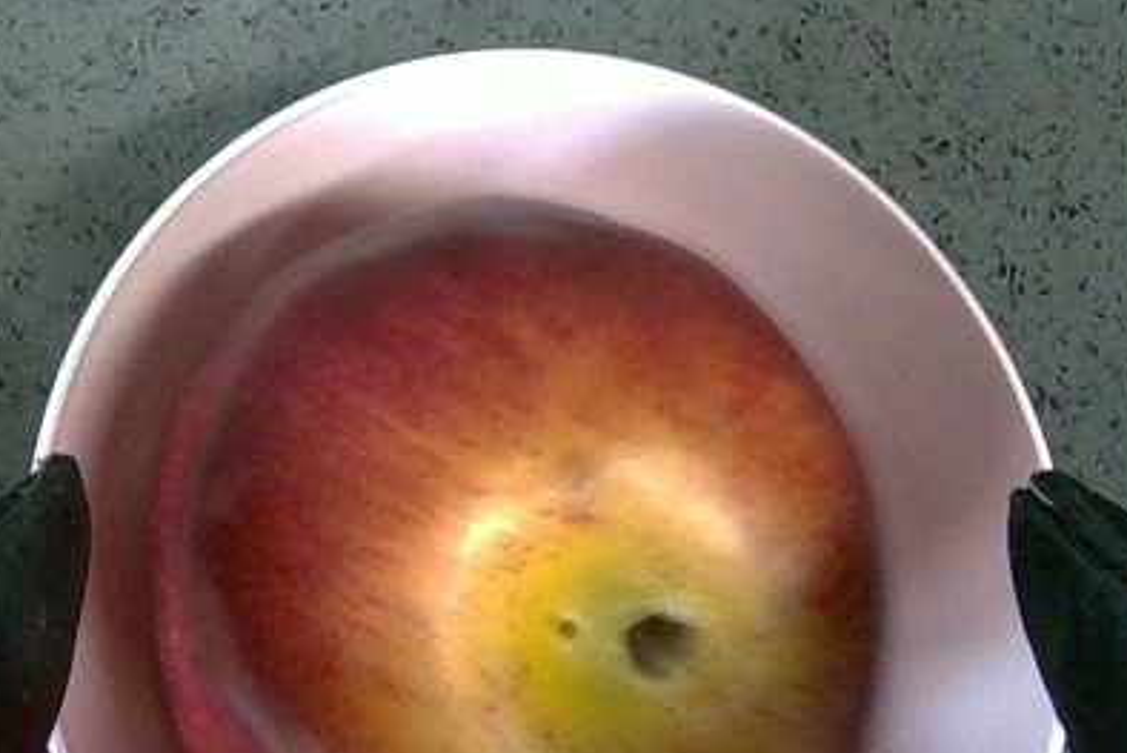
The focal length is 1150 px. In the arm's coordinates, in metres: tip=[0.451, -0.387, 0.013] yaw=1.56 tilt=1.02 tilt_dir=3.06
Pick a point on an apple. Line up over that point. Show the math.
Apple: at (522, 594)
Where the gripper would land: (522, 519)
Gap right in the picture ≈ 0.000 m
Gap up in the picture ≈ -0.007 m
Picture right, in the arm's axes = (cos(yaw), sin(yaw)) = (cos(1.56), sin(1.56)) = (0.011, 1.000)
Picture up, in the arm's axes = (-sin(yaw), cos(yaw)) = (-1.000, 0.011)
Move = gap right * picture right + gap up * picture up = 0.000 * (0.011, 1.000) + (-0.007) * (-1.000, 0.011) = (0.007, 0.000) m
Goal = tip + move = (0.451, -0.387) + (0.007, 0.000) = (0.458, -0.387) m
Length of the move = sqrt(0.007^2 + 0.000^2) = 0.007 m
Lined up before the move (within 0.02 m)? 0.007 < 0.02, so yes
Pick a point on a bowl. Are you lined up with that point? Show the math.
Bowl: at (659, 150)
Where the gripper would land: (522, 519)
Gap right in the picture ≈ 0.019 m
Gap up in the picture ≈ 0.046 m
Picture right, in the arm's axes = (cos(yaw), sin(yaw)) = (cos(1.56), sin(1.56)) = (0.011, 1.000)
Picture up, in the arm's axes = (-sin(yaw), cos(yaw)) = (-1.000, 0.011)
Move = gap right * picture right + gap up * picture up = 0.019 * (0.011, 1.000) + 0.046 * (-1.000, 0.011) = (-0.046, 0.020) m
Goal = tip + move = (0.451, -0.387) + (-0.046, 0.020) = (0.405, -0.367) m
Length of the move = sqrt((-0.046)^2 + 0.020^2) = 0.050 m
Lined up (within 0.02 m)? 0.050 >= 0.02, so no
